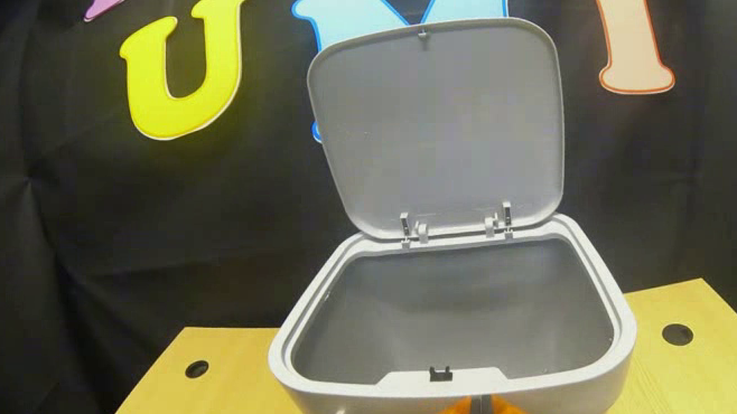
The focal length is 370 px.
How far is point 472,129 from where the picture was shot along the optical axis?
0.259 m

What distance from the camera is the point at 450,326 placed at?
34.3 cm

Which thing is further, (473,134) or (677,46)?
(677,46)

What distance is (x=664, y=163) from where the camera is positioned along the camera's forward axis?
1.560 ft

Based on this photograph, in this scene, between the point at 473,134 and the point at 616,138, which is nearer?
the point at 473,134

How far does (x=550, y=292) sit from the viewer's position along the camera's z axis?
0.284m

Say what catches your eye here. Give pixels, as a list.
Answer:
- open bin (451, 361)

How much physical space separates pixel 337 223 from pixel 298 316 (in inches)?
14.10

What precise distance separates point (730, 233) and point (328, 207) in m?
0.788

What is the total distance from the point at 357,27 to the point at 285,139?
0.220 m

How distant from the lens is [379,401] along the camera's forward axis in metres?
0.142

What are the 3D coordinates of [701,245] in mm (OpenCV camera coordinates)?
(652, 69, 481)

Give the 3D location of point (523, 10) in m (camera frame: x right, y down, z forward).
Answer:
(0.206, -0.362, 0.448)

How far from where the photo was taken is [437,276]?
12.45 inches

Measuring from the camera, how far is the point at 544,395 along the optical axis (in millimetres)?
121

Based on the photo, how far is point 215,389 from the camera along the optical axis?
1.641 ft

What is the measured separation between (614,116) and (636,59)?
0.133 m
